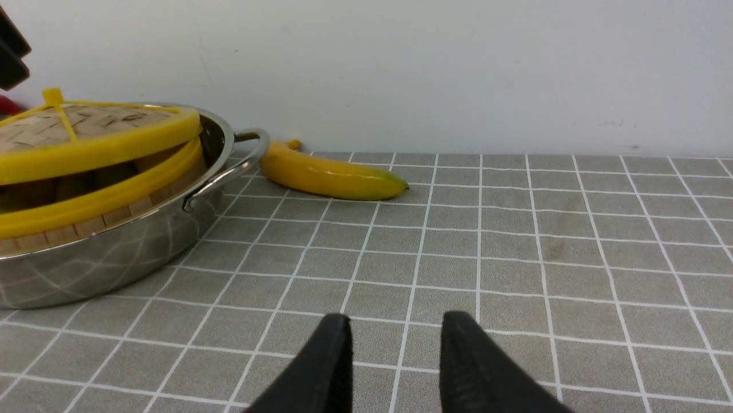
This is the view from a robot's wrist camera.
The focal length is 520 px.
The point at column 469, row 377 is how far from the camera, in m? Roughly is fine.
0.09 metres
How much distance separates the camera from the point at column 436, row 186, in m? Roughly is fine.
0.53 metres
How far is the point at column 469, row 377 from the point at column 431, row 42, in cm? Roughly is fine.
49 centimetres
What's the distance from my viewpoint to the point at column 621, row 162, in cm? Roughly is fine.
55 centimetres
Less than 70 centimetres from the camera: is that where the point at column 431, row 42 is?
yes
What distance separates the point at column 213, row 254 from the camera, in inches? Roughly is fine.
17 inches
